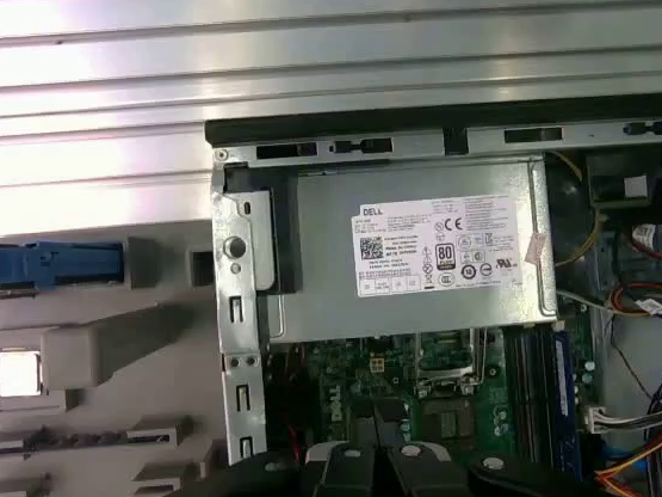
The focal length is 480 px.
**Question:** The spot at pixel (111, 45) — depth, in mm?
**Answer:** Approximately 384 mm.

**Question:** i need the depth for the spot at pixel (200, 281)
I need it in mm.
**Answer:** Approximately 344 mm.

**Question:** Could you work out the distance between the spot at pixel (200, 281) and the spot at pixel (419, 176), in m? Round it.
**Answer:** Approximately 0.19 m.

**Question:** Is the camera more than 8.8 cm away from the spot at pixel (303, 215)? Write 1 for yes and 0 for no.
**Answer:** 1

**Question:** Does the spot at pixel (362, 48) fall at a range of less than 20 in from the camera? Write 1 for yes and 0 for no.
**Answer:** 1

